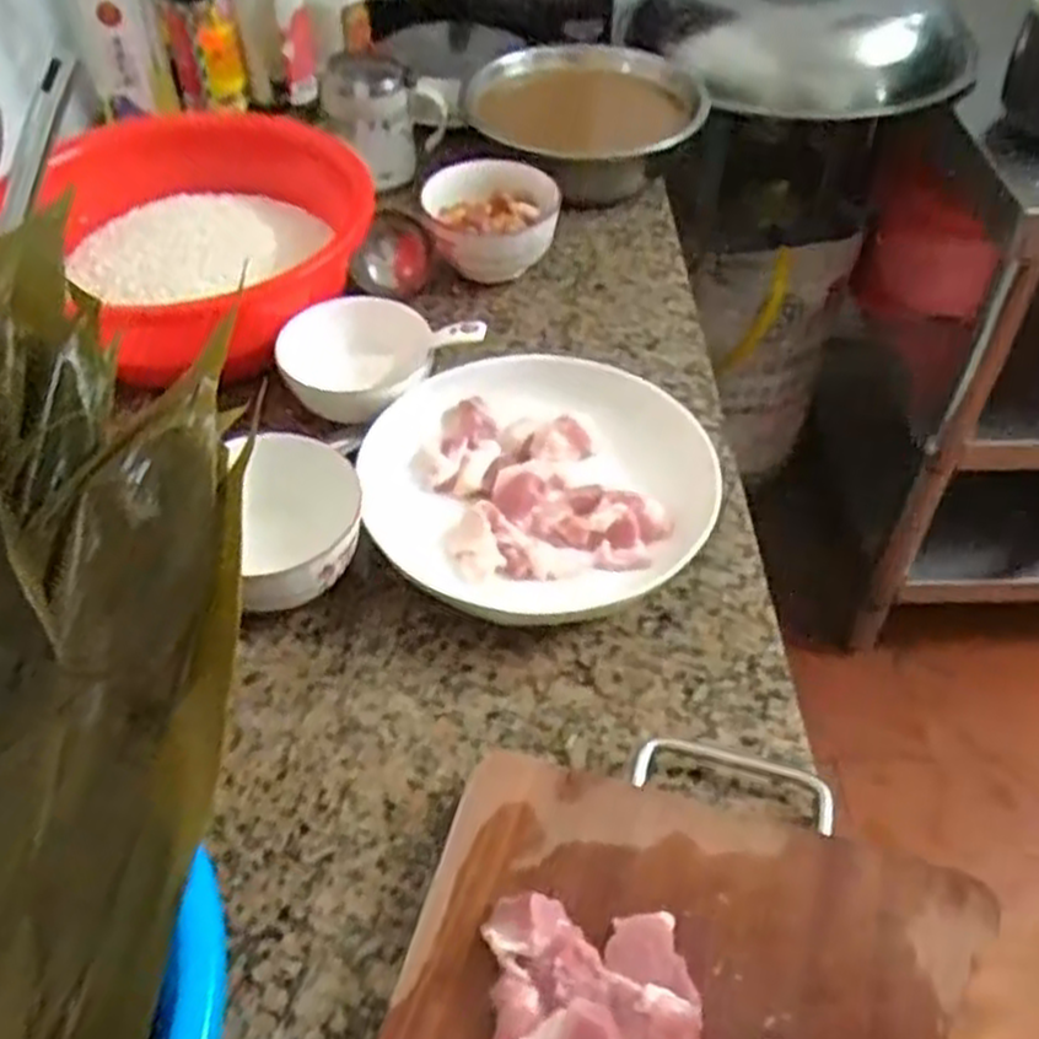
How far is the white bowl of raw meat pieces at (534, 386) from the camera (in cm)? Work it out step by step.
Opposite edges: (361, 489), (721, 489)
Real span: about 23.4 cm
Apparent span = 721 - 361 = 360 px
Focal length: about 980 px
Distance = focal length * real span / apparent span = 980 * 23.4 / 360 = 63.7 cm
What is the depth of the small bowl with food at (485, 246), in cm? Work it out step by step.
Opposite edges: (420, 206), (561, 206)
Real span: about 11.7 cm
Apparent span = 561 - 420 = 141 px
Distance = focal length * real span / apparent span = 980 * 11.7 / 141 = 81.3 cm
